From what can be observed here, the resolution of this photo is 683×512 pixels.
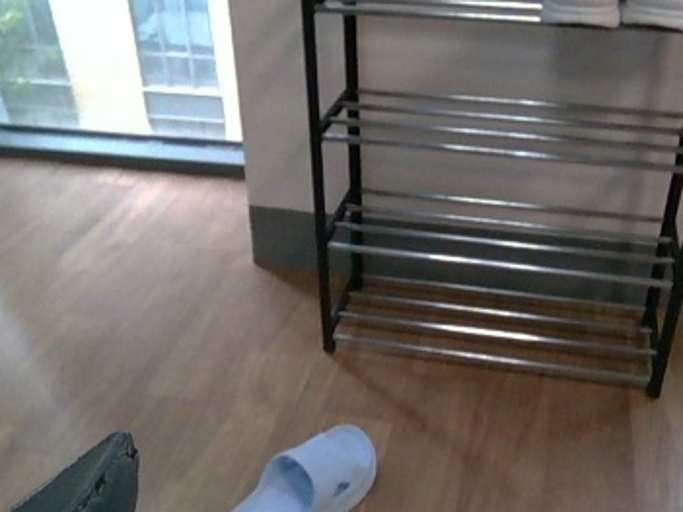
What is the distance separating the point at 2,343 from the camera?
1.085 metres

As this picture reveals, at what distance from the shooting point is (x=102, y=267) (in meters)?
1.252

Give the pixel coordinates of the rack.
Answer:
(512, 123)

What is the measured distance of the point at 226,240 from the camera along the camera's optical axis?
131.4 cm

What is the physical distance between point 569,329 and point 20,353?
746mm

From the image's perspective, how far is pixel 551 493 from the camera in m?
0.782

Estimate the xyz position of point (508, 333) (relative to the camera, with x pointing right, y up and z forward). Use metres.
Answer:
(0.223, -0.104, 1.016)

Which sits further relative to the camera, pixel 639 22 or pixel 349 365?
pixel 349 365

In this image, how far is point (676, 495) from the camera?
30.29 inches

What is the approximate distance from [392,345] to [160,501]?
0.355m

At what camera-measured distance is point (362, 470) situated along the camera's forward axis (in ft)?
2.586

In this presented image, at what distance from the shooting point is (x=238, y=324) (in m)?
1.093

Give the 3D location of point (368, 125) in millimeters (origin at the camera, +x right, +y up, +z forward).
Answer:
(40, 186, 1116)

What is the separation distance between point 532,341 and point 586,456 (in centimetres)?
21.6

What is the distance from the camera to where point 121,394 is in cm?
97.1

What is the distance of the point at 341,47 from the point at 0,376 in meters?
0.622

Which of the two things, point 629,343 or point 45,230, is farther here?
point 45,230

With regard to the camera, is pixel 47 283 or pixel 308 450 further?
pixel 47 283
